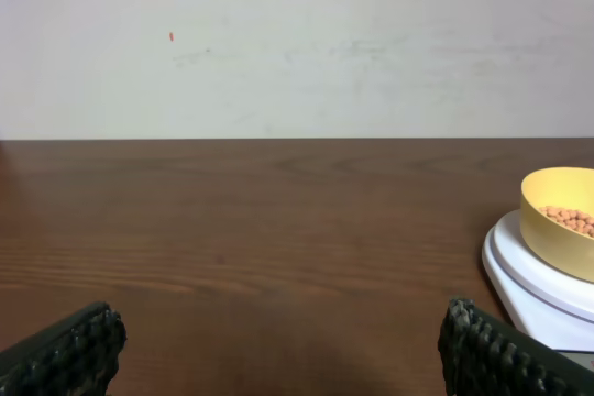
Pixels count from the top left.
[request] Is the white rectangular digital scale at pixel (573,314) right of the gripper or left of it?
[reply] right
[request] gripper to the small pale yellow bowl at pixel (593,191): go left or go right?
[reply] right
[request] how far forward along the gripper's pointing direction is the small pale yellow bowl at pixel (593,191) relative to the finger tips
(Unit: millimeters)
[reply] 217 mm
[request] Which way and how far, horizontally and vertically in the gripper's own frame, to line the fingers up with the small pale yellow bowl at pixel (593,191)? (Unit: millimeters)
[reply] right: 277 mm and down: 62 mm
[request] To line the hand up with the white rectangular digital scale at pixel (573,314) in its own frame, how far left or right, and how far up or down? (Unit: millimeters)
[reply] right: 209 mm and down: 115 mm
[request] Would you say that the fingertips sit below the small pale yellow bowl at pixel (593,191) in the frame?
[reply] yes
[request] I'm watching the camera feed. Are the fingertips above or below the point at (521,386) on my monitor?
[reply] above
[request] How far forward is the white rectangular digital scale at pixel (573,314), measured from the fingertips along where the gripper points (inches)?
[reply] 4.8 in
